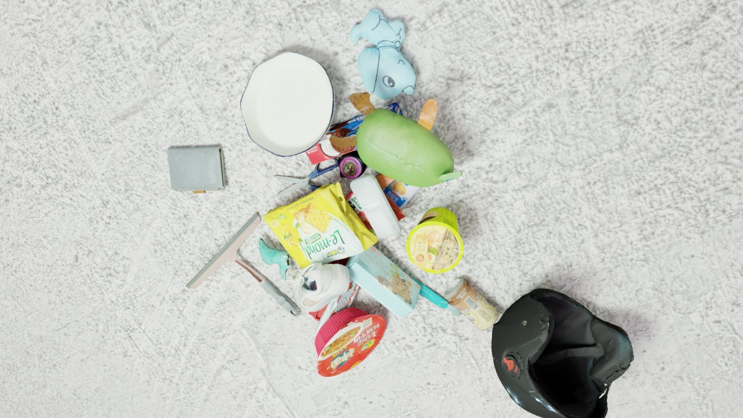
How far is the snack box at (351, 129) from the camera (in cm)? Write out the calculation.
Edge pixels: (305, 153), (403, 114)
Real size ~ 21.2 cm
Apparent size = sqrt((403 - 305)**2 + (153 - 114)**2) = 105 px
Focal length ~ 530 px
Depth = focal length * real size / apparent size = 530 * 21.2 / 105 = 107.0 cm
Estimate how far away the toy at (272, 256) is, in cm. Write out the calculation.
Edge pixels: (259, 238), (285, 279)
Real size ~ 11.1 cm
Apparent size = sqrt((285 - 259)**2 + (279 - 238)**2) = 49 px
Depth = focal length * real size / apparent size = 530 * 11.1 / 49 = 120.1 cm
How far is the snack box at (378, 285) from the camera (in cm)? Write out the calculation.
Edge pixels: (350, 257), (414, 309)
Real size ~ 17.9 cm
Apparent size = sqrt((414 - 350)**2 + (309 - 257)**2) = 82 px
Depth = focal length * real size / apparent size = 530 * 17.9 / 82 = 115.7 cm
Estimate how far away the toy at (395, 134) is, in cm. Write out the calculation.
Edge pixels: (350, 96), (460, 174)
Real size ~ 25.2 cm
Apparent size = sqrt((460 - 350)**2 + (174 - 96)**2) = 135 px
Depth = focal length * real size / apparent size = 530 * 25.2 / 135 = 98.9 cm
